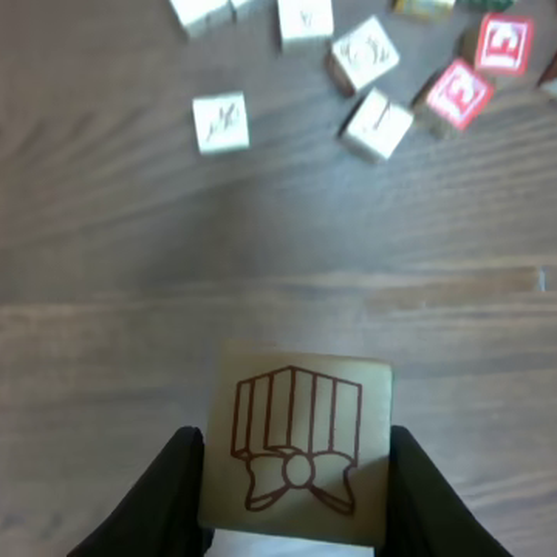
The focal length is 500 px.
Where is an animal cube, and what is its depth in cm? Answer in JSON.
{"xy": [364, 56], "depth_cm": 28.9}
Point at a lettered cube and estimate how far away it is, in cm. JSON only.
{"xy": [457, 93], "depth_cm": 29.2}
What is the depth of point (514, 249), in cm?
34.1
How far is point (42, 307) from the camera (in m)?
0.351
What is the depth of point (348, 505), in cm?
8.0
